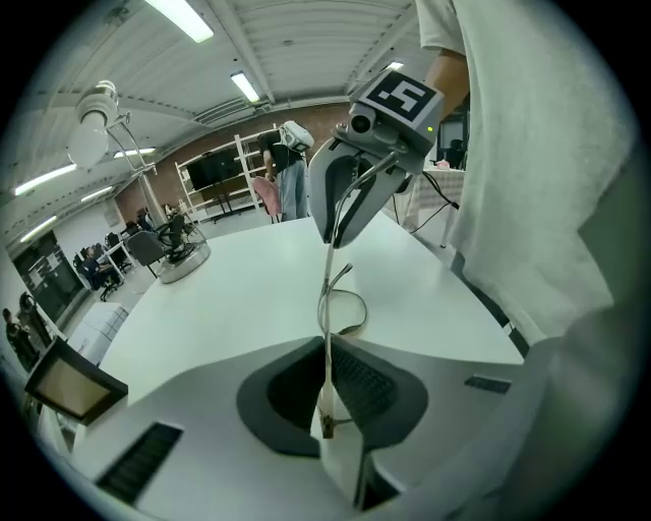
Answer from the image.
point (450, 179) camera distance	1.009 meters
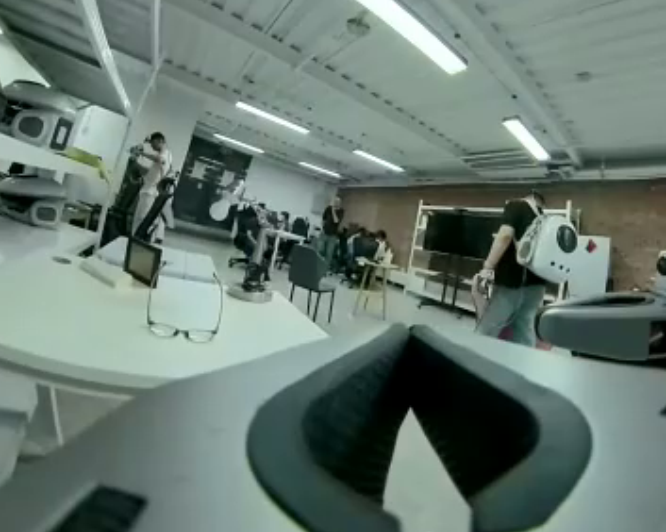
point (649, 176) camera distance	2.240 meters
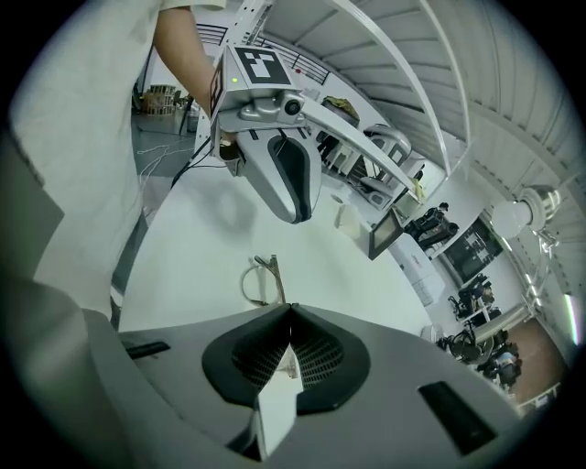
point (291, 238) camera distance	0.255 meters
